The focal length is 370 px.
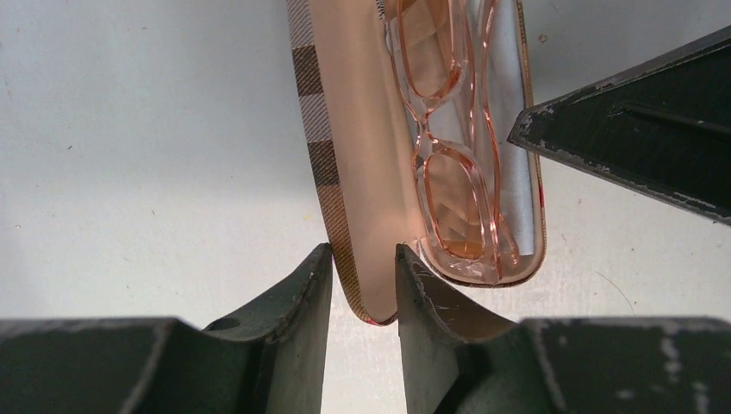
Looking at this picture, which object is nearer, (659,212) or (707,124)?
(707,124)

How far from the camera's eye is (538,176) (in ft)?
0.574

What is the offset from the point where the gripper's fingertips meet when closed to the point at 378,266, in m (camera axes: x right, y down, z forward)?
(0.006, 0.007, 0.006)

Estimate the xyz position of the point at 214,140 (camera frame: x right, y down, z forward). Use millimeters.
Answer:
(-83, -37, 201)

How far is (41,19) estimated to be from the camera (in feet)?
0.622

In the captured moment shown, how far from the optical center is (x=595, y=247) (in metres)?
0.207

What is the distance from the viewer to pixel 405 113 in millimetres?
177

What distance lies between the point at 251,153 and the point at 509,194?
0.135 meters

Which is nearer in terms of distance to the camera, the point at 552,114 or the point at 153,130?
the point at 552,114

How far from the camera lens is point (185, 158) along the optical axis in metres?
0.204

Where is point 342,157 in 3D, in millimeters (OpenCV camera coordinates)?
(-9, -19, 141)

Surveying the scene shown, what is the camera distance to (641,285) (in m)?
0.211

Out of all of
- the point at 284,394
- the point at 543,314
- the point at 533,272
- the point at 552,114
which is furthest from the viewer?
the point at 543,314

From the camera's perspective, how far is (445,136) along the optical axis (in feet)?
0.579

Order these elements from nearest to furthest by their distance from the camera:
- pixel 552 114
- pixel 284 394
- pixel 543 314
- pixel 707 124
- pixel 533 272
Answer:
1. pixel 284 394
2. pixel 707 124
3. pixel 552 114
4. pixel 533 272
5. pixel 543 314

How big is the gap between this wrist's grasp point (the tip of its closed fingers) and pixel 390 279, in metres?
0.022

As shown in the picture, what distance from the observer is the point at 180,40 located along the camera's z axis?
0.189 metres

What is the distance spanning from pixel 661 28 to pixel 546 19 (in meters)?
0.056

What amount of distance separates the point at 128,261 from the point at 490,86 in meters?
0.224

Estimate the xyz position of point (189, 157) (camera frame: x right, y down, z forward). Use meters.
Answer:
(-0.098, -0.028, 0.204)

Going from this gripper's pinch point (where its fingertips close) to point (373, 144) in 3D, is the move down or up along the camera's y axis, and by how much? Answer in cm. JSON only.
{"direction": "up", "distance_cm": 4.4}

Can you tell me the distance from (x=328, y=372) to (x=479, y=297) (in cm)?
10.5

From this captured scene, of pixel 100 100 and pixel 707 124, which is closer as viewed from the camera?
pixel 707 124

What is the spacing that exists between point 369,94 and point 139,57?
13.0 centimetres

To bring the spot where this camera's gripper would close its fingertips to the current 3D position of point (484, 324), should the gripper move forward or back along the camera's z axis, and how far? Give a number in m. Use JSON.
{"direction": "back", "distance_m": 0.077}

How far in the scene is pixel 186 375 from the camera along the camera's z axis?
36 mm

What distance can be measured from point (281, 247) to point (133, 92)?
4.51 inches
